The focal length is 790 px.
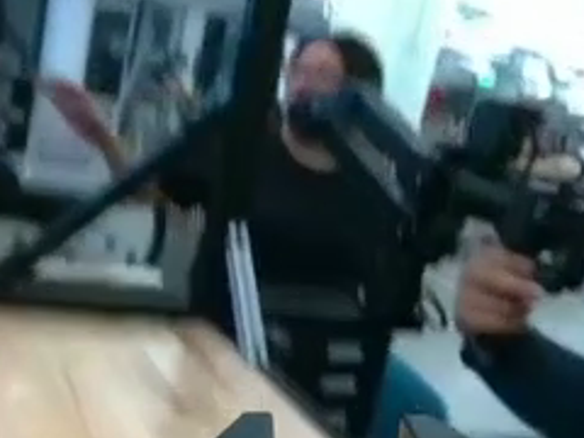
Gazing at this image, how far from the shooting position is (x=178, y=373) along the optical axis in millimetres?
517

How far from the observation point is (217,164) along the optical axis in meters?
0.693

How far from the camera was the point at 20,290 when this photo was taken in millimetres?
581

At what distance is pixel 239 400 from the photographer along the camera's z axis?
19.68 inches

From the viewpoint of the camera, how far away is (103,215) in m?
0.681

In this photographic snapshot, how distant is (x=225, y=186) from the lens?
27.24 inches

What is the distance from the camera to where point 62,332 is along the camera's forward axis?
532mm

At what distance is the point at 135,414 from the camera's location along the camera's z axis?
1.476 ft
